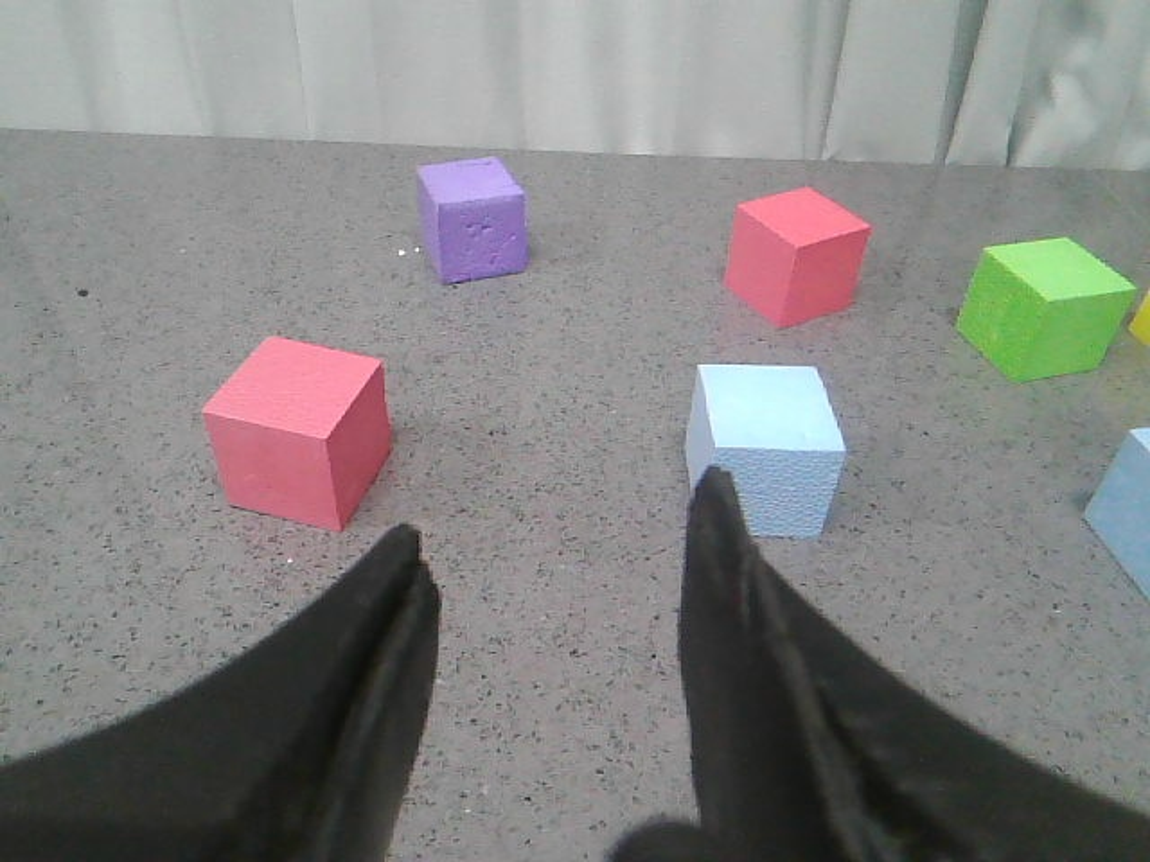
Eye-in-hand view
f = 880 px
To fit around the green cube @ (1044, 309), the fingers should spread 8.7 cm.
A gripper closing on the resting block @ (297, 422) needs an opening of about 9.4 cm.
The resting block @ (297, 422) appears at a camera distance of 39.1 cm.
